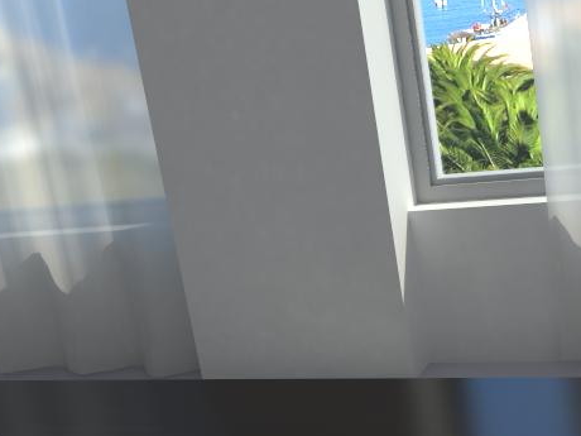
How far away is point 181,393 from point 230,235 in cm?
241

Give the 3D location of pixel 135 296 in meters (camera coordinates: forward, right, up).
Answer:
(3.85, -0.52, -0.27)

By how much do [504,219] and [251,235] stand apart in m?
0.79

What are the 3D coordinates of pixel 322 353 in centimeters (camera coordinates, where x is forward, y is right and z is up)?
(352, 10, -43)

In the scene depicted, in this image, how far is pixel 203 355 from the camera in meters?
3.71

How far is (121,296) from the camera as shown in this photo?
3941 mm

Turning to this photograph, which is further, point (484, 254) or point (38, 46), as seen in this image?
point (38, 46)

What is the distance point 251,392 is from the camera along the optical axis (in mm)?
1108

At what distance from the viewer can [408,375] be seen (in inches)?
134

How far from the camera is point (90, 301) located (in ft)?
12.9

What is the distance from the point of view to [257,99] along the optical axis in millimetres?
3386

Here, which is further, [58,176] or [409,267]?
[58,176]

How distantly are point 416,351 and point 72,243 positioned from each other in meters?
1.26

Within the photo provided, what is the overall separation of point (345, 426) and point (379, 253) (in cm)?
238

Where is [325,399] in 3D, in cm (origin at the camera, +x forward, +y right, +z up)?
(105, 3, -17)

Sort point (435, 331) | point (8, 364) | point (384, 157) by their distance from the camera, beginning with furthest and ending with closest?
point (8, 364), point (435, 331), point (384, 157)

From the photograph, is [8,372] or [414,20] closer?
[414,20]

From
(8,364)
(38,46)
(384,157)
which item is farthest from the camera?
(8,364)

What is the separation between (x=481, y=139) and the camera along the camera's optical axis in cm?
342

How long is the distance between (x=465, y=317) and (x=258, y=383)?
2394 mm

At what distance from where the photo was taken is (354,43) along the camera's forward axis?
3.21 m

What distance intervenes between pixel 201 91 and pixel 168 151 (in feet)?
0.76

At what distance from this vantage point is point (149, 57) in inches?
138
